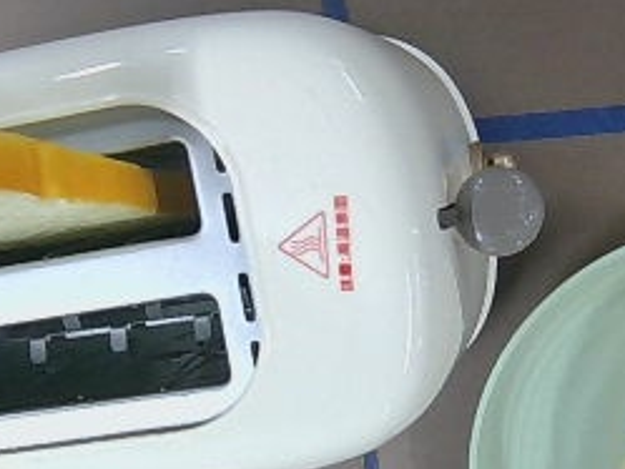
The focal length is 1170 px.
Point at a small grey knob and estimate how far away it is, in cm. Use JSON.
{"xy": [498, 214], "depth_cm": 31.6}
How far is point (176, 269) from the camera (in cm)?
31.6
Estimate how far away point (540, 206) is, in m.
0.317
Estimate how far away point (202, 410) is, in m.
0.324
